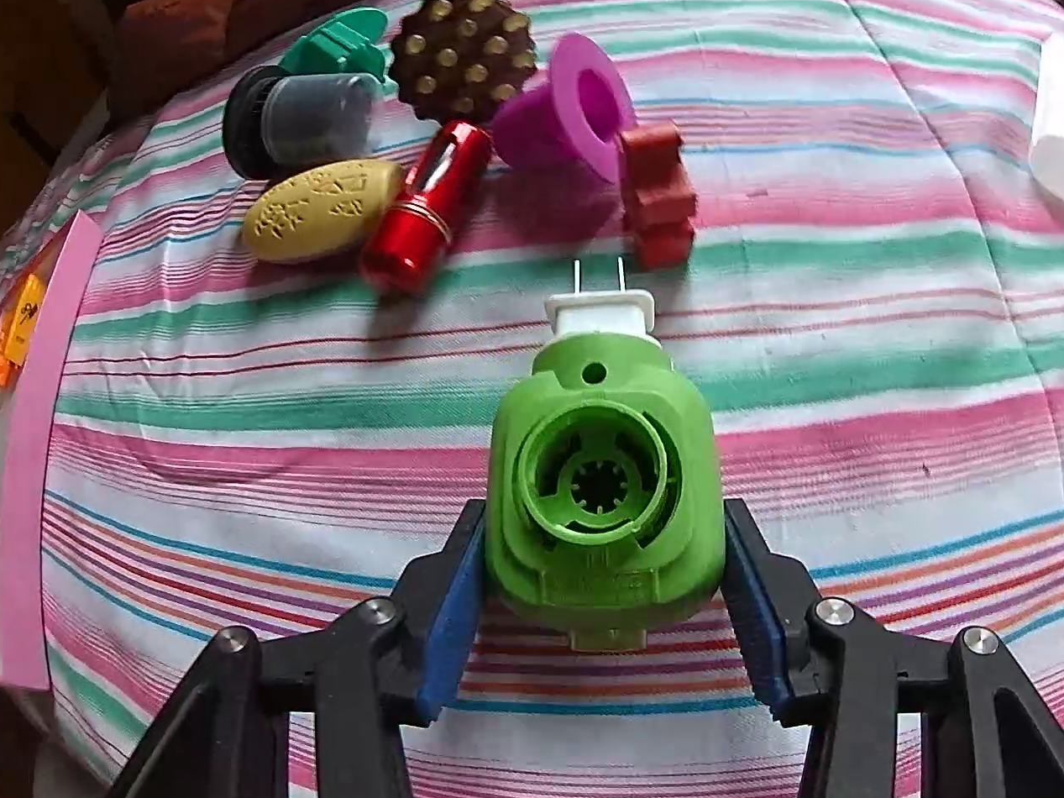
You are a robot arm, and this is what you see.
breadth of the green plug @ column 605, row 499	4.7 cm.
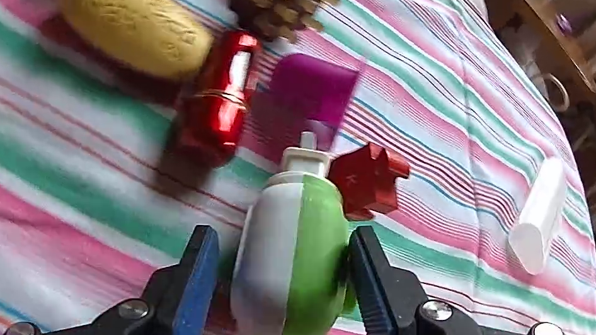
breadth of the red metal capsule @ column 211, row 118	2.5 cm.
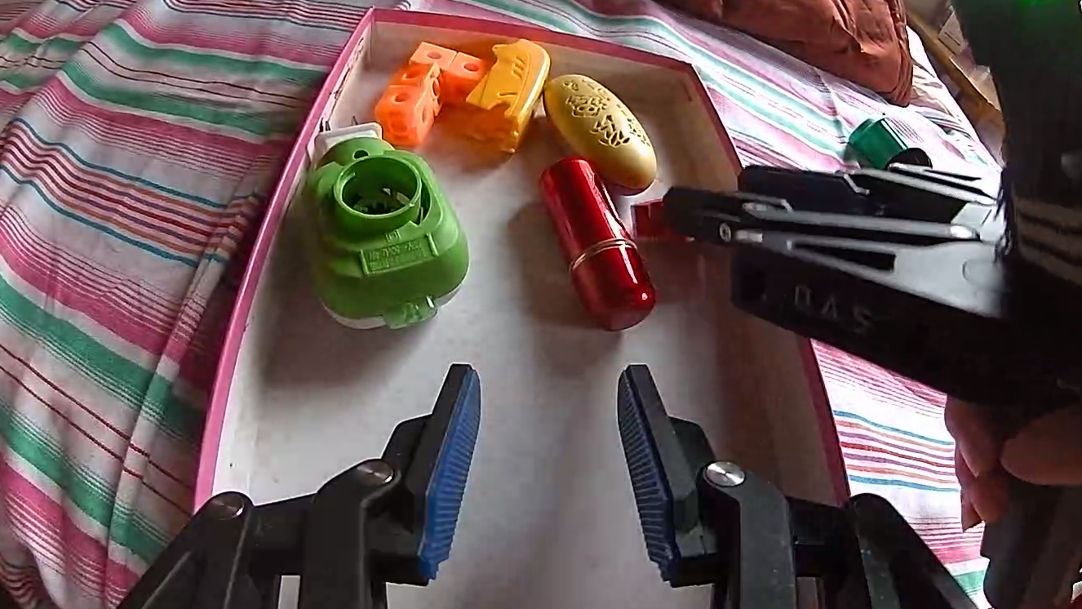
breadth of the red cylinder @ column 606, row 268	2.4 cm.
